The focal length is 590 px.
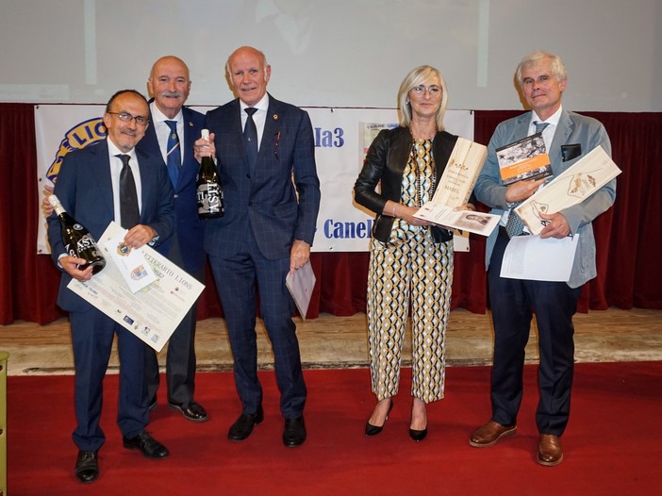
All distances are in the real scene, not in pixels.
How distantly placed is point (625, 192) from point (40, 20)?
214 inches

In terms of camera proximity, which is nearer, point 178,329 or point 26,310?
point 178,329

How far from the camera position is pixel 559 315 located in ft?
8.52

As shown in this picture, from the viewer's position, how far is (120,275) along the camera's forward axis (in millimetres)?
2436

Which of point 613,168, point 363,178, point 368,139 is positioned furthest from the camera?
point 368,139

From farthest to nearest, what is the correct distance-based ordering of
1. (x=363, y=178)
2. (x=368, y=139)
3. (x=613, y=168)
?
(x=368, y=139) > (x=363, y=178) > (x=613, y=168)

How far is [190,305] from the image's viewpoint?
2525mm

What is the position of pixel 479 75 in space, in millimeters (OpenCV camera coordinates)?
(1380, -1599, 5445)

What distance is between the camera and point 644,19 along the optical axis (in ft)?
18.2

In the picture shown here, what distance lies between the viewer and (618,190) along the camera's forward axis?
551 centimetres

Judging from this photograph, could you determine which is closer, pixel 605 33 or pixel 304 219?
pixel 304 219

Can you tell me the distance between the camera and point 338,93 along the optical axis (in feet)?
17.4

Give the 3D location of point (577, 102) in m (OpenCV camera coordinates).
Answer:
(2.36, -1.39, 5.60)

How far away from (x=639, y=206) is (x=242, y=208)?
4.38m

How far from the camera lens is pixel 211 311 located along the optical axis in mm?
5391

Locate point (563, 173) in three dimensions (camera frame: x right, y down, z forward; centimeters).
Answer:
(97, -31, 246)

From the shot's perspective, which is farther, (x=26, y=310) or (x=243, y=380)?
(x=26, y=310)

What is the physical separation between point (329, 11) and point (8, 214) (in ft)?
10.7

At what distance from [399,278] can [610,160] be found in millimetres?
1032

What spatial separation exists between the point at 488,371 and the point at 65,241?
2.80m

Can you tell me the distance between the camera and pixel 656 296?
18.7ft

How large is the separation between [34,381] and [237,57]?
8.00ft

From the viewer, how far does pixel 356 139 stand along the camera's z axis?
5031 millimetres
